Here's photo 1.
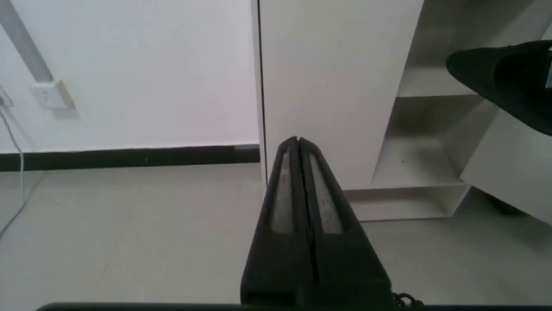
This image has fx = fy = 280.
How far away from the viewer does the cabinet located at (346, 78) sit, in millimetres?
I'd say 431 mm.

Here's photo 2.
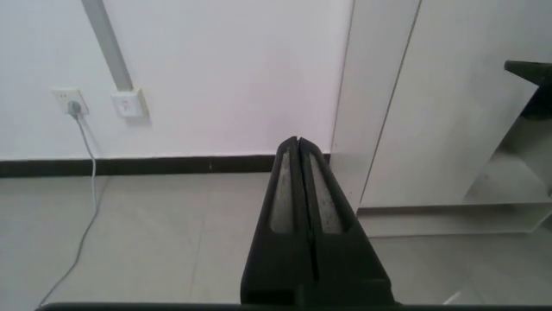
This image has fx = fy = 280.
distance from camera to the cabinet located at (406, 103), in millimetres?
About 428 mm from the camera.

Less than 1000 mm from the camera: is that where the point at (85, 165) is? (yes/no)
Yes.

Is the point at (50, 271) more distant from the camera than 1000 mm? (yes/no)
No.

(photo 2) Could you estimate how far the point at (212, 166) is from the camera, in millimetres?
About 775 mm from the camera.

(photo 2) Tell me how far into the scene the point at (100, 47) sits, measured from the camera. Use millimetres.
The camera is 581 mm from the point at (100, 47).

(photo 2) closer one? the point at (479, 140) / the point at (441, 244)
It's the point at (479, 140).

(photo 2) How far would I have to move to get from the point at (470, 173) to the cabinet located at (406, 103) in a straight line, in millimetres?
Approximately 236 mm.

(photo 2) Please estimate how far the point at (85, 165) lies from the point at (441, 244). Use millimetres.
Looks like 928 mm.

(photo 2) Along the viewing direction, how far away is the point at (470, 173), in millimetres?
Looks like 536 mm.

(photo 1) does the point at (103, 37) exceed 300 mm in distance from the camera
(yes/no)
Yes.

